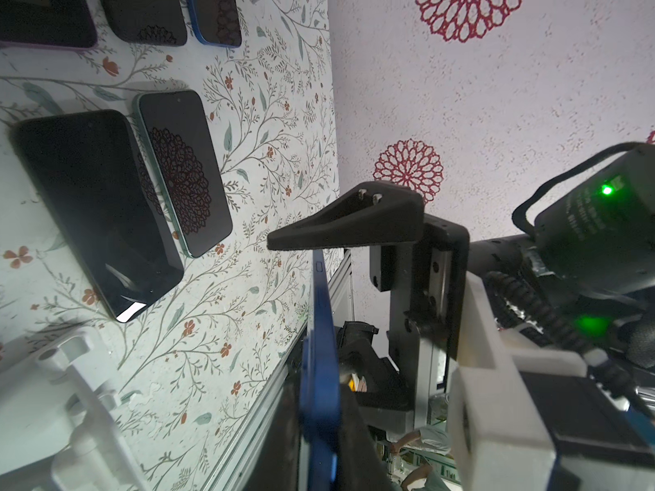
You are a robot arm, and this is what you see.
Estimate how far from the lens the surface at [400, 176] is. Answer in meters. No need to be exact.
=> Looks like 0.72 m.
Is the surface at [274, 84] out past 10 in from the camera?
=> Yes.
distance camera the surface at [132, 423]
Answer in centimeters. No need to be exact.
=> About 24 cm.
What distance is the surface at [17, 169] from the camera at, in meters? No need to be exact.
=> Depth: 0.16 m.
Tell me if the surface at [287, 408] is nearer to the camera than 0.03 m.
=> No.
